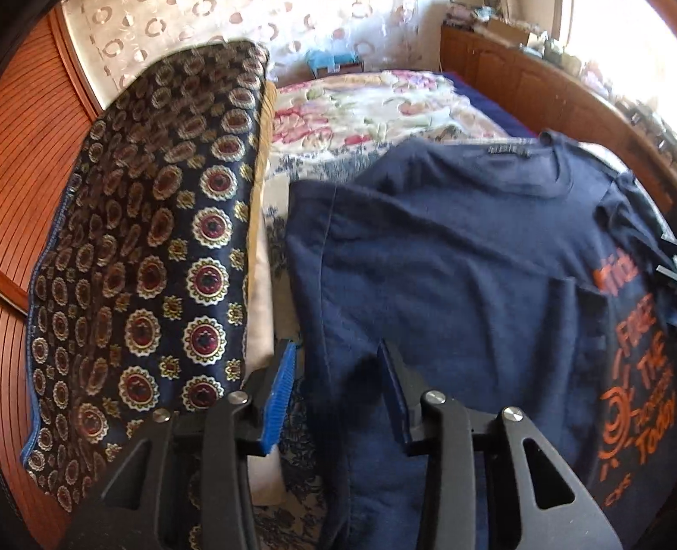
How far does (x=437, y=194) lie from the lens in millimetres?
163

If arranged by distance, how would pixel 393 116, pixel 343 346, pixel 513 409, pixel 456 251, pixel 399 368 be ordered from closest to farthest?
1. pixel 513 409
2. pixel 399 368
3. pixel 343 346
4. pixel 456 251
5. pixel 393 116

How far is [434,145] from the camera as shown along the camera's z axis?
0.586ft

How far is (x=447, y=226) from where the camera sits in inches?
5.82

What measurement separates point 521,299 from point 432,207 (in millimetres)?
79

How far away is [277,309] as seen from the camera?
134 mm

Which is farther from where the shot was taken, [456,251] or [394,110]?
[394,110]

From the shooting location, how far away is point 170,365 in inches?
3.21

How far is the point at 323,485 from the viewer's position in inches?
3.61

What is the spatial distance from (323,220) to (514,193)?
148 mm

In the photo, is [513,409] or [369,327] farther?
[369,327]

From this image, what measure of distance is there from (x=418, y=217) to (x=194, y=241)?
12.0 cm

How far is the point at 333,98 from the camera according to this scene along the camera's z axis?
0.850 m

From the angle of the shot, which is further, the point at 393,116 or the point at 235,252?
the point at 393,116

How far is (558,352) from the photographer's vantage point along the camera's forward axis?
0.100 meters

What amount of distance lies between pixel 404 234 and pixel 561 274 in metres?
0.110

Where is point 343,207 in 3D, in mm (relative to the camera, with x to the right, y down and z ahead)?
(3, -39, 150)

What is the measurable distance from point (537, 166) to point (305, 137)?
676mm

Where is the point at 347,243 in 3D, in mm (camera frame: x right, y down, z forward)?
(5, -17, 146)

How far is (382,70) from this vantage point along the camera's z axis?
1446 mm

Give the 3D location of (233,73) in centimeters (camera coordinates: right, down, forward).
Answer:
(-6.7, -12.9, 12.3)

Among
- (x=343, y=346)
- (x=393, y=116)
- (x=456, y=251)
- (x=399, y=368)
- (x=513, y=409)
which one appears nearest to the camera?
(x=513, y=409)

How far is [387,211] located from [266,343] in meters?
0.098
